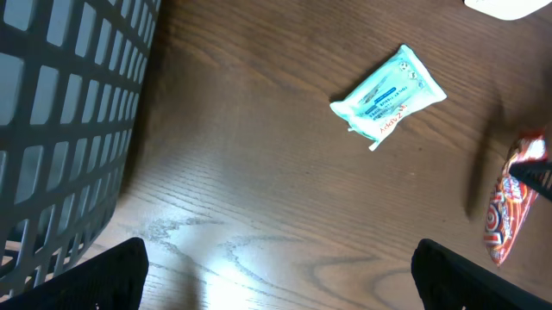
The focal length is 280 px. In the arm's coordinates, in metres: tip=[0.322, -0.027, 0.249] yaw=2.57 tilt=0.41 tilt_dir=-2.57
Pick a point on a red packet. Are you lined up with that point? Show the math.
Red packet: pixel (514, 196)
Where the gripper would land: (239, 164)
Gap right in the image ≈ 0.343 m
Gap up in the image ≈ -0.038 m
Image right, in the arm's axes = (cos(yaw), sin(yaw)) = (cos(2.57), sin(2.57)) = (-0.841, 0.541)
Image up, in the arm's axes = (-sin(yaw), cos(yaw)) = (-0.541, -0.841)
Move = gap right · image right + gap up · image up = 0.343 · (-0.841, 0.541) + (-0.038) · (-0.541, -0.841) = (-0.268, 0.218) m
Target = tip + move = (0.322, -0.027) + (-0.268, 0.218) = (0.054, 0.191) m
Distance to move = √((-0.268)² + 0.218²) = 0.345 m
Lined up (within 0.02 m)? 0.345 ≥ 0.02, so no
